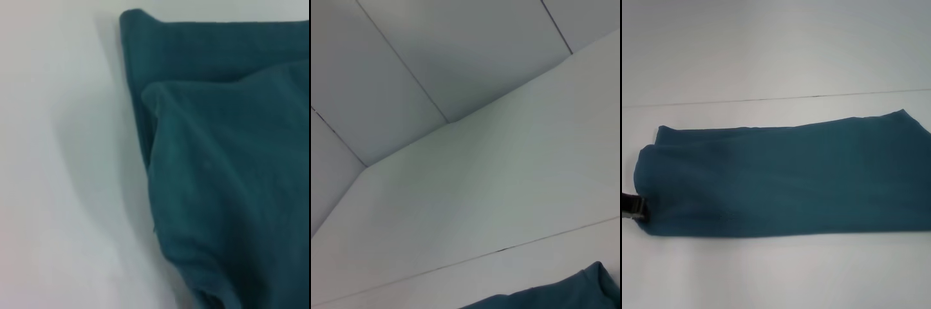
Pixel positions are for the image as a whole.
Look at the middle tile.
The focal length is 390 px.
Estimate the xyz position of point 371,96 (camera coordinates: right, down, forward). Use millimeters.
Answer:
(-284, -177, 1180)

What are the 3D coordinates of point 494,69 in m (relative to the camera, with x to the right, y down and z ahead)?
(0.075, -0.222, 1.027)

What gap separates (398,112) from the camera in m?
1.19

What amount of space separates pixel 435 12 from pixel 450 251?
24.97 inches

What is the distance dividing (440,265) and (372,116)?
0.74m

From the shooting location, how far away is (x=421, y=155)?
1080mm

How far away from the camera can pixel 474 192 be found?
71.4 centimetres

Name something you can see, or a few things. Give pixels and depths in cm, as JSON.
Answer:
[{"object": "shirt", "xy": [567, 293], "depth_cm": 37.6}]

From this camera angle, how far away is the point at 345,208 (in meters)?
1.13

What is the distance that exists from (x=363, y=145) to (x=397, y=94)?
0.25 meters

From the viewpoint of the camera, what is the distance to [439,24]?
99.7cm

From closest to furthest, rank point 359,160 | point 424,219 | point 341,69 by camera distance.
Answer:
point 424,219, point 341,69, point 359,160

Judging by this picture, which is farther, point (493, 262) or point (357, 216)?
point (357, 216)

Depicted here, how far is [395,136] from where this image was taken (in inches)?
49.02

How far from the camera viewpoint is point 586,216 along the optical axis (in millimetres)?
480

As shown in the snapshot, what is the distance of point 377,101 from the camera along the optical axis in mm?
1186

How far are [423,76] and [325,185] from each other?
47.3cm

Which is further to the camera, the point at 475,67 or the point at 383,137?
the point at 383,137
